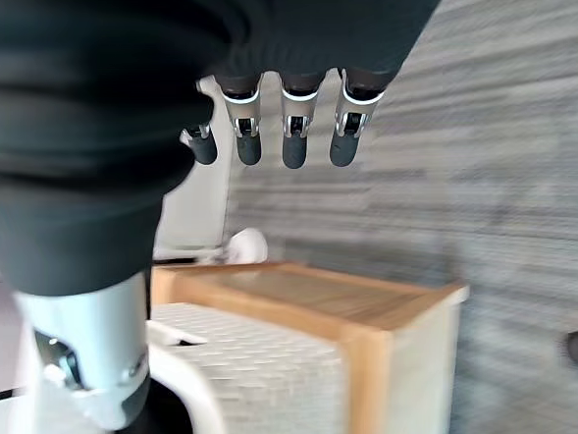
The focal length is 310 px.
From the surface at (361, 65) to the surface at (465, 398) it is 62 centimeters.
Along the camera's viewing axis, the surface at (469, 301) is 53 centimeters out.
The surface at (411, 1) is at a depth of 7 centimeters.
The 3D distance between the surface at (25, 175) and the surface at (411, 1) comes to 8 centimeters.
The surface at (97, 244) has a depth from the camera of 6 centimeters.
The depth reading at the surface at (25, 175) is 5 centimeters.
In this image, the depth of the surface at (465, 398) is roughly 52 centimeters.
